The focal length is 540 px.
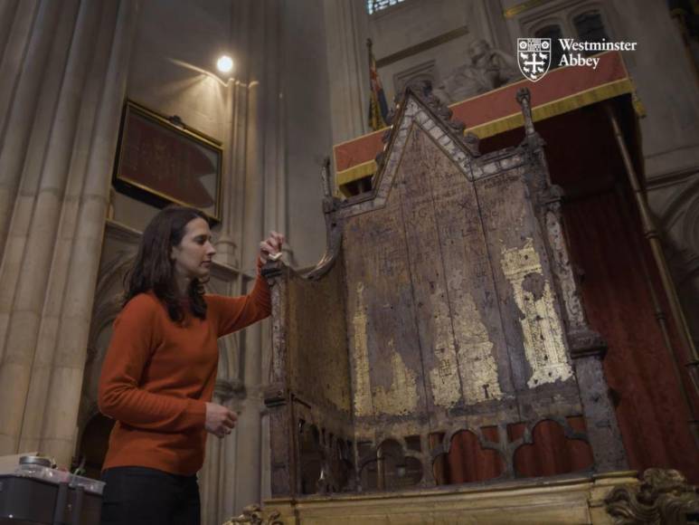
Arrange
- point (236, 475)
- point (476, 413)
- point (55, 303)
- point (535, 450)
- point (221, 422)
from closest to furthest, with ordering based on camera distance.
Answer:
point (221, 422) → point (476, 413) → point (535, 450) → point (55, 303) → point (236, 475)

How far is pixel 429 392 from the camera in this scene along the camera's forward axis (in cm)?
243

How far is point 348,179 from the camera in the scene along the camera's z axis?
440 cm

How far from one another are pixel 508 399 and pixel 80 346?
12.5ft

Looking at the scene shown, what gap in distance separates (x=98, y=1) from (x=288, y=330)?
5916 millimetres

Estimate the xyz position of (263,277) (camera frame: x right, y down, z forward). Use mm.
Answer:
(-352, 61, 2195)

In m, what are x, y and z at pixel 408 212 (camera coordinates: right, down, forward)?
(0.31, -0.27, 2.86)

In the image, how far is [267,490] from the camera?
593 cm

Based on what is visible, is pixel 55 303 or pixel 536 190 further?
pixel 55 303

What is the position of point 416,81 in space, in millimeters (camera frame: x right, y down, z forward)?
(392, -1057, 3137)

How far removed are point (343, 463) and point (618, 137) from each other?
2.88 m

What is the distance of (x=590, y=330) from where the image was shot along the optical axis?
1.84 m

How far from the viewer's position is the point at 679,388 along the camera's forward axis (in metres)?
3.75

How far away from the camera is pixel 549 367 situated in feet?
7.28

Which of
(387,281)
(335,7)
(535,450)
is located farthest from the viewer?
(335,7)

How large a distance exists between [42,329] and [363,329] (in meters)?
3.26

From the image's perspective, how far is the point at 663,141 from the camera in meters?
5.88

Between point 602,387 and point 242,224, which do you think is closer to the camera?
point 602,387

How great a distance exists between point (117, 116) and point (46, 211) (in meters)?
1.50

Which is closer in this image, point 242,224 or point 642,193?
point 642,193

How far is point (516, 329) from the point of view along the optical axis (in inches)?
93.0

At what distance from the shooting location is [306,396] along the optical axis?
224cm

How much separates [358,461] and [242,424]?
407 centimetres
